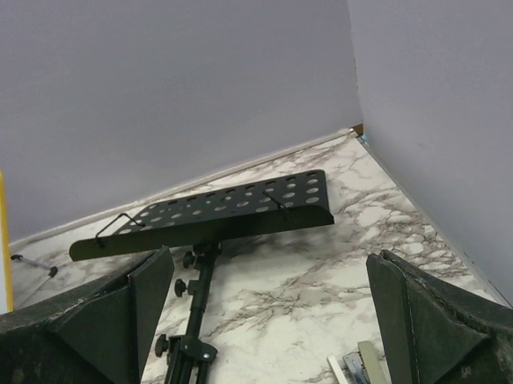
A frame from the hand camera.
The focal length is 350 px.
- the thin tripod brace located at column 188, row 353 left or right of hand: Left
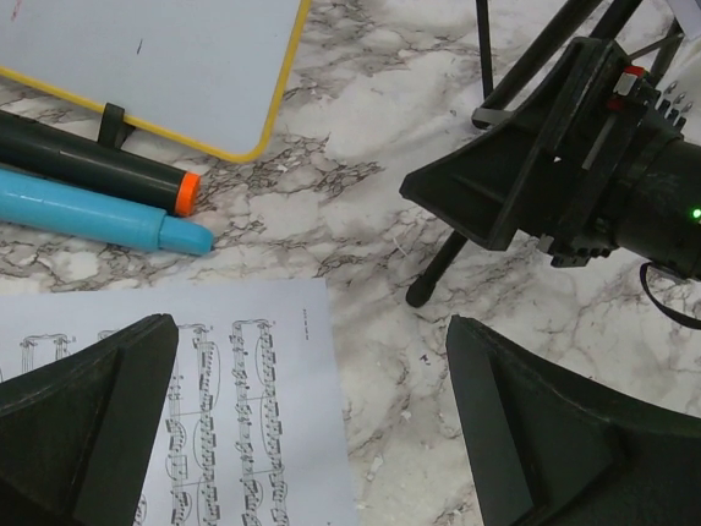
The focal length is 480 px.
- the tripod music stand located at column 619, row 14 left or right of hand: Right
